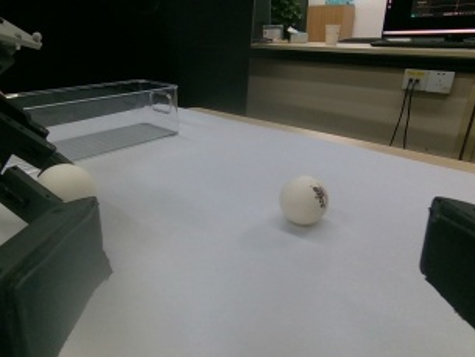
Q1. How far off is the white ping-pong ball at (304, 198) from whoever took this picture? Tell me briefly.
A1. From the viewpoint of this photo, the white ping-pong ball at (304, 198) is 26.0 cm away.

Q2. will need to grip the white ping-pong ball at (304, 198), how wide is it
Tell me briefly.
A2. The physical width of the white ping-pong ball at (304, 198) comes out to 3.6 cm.

